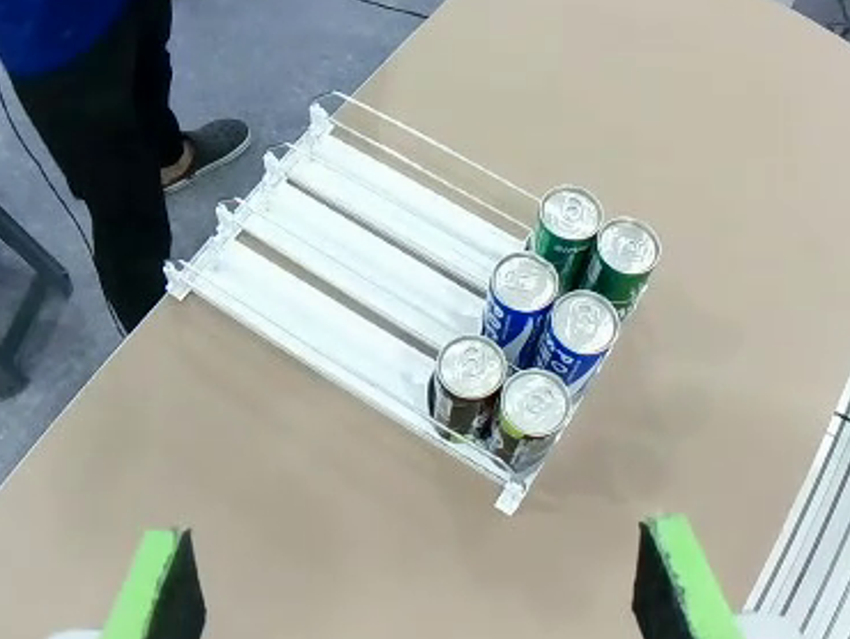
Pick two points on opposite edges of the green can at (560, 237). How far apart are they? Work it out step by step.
True size ≈ 4.9 cm
Edges: (533, 231), (594, 245)
Size in the image = √((594 - 533)² + (245 - 231)²) = 63 px
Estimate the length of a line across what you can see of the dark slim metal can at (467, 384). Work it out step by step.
True size ≈ 5.0 cm
Edges: (432, 372), (497, 394)
Size in the image = √((497 - 432)² + (394 - 372)²) = 69 px
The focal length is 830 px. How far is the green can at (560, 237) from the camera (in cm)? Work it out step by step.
Depth = focal length × true size / size in the image = 830 × 4.9 / 63 = 64.6 cm
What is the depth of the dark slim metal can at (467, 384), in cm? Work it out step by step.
Depth = focal length × true size / size in the image = 830 × 5.0 / 69 = 60.1 cm
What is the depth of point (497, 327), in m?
0.652
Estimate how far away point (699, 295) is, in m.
0.778
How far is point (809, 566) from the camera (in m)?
0.783
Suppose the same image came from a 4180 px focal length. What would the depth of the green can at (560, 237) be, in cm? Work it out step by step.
Depth = focal length × true size / size in the image = 4180 × 4.9 / 63 = 325.1 cm
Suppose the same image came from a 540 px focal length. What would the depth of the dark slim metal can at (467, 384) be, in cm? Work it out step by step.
Depth = focal length × true size / size in the image = 540 × 5.0 / 69 = 39.1 cm
